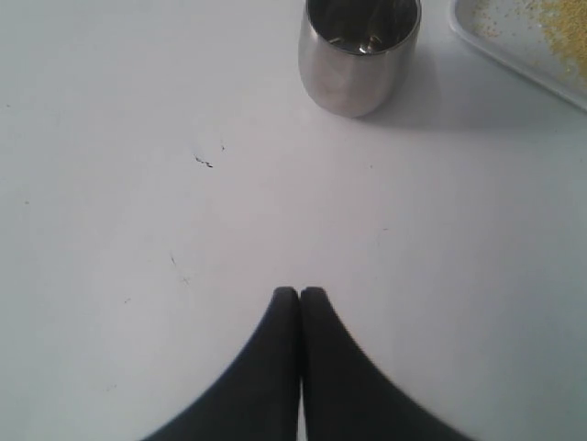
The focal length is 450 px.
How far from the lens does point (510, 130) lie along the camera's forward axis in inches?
12.99

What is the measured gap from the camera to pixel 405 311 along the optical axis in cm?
27.8

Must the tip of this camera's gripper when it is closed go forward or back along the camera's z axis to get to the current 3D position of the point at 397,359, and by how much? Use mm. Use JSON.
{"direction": "forward", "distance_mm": 147}

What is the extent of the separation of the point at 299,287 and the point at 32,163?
0.661 feet

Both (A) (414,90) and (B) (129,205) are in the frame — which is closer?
(B) (129,205)

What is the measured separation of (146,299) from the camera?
278mm

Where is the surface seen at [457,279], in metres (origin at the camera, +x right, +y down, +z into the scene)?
(0.104, 0.050, 0.286)

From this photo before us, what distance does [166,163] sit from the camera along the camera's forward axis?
315 mm

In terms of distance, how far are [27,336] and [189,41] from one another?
234 mm

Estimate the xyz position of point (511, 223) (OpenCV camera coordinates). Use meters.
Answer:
(0.146, 0.016, 0.302)

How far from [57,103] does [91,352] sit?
0.180 metres

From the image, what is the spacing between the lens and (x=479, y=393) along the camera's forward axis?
26.0cm

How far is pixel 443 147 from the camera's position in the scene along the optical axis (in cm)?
32.4

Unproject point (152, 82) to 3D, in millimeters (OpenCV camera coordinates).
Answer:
(-104, -88, 341)

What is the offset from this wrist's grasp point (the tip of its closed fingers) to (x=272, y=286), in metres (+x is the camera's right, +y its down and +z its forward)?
(-0.014, 0.022, 0.163)

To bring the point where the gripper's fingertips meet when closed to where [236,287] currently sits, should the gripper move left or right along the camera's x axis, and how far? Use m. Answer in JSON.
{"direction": "left", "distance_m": 0.036}

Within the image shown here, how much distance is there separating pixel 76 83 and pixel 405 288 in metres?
0.278

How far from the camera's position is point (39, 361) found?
0.862ft

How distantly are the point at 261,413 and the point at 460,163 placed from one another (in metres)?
0.288

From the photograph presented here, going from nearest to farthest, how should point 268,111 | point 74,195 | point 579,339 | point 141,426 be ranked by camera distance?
point 141,426 → point 579,339 → point 74,195 → point 268,111

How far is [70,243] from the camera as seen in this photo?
29.1 centimetres

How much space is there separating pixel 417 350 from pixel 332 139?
15.1 cm

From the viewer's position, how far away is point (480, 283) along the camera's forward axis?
286mm

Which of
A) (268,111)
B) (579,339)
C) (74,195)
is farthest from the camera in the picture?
(268,111)

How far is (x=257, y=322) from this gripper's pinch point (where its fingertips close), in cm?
16.2

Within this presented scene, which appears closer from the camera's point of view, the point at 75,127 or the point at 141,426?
the point at 141,426

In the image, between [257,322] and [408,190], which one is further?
[408,190]
